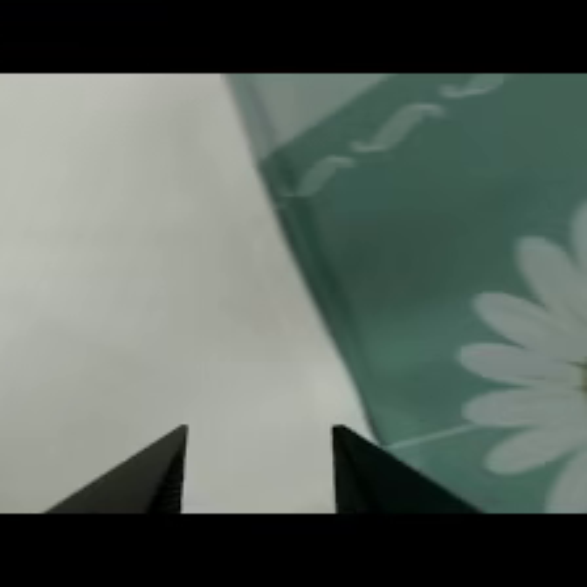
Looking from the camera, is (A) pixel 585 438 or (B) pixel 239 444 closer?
(A) pixel 585 438

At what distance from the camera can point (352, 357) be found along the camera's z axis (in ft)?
0.861

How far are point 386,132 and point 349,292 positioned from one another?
0.216 feet

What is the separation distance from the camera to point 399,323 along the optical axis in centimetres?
24.4

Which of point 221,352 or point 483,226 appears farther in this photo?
point 221,352

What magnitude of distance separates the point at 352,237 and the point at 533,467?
11.3 centimetres

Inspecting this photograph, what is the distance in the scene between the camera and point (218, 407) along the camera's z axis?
1.041ft

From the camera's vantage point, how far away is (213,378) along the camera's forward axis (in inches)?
12.44

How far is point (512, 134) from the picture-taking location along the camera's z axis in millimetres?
203

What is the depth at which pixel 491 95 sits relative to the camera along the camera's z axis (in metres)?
0.204

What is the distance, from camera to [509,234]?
0.211m

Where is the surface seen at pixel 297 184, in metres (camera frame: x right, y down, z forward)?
(0.018, -0.061, 0.259)

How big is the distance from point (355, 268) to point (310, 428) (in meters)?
0.082

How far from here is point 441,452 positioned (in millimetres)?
247

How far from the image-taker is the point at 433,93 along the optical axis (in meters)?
0.215

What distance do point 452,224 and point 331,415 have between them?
10.3cm

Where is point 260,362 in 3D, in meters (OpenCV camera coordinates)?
(0.003, 0.018, 0.294)

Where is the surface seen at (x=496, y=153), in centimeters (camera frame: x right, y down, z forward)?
(8.3, -6.0, 20.7)

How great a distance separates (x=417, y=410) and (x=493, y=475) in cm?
3.8

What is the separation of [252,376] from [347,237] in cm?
8.8

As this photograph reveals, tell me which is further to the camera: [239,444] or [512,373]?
[239,444]
